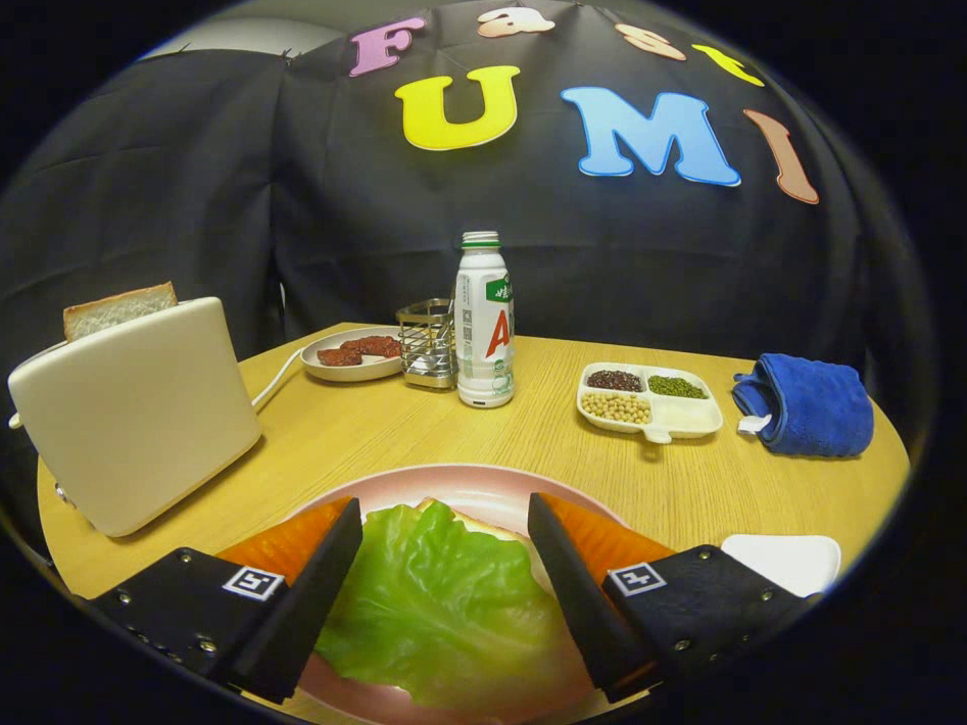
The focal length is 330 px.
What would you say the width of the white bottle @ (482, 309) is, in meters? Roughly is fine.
0.06 m

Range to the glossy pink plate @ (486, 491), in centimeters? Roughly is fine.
20 cm

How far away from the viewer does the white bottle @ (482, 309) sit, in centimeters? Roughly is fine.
31 cm

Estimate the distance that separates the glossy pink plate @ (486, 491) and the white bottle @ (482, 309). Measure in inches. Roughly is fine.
8 in

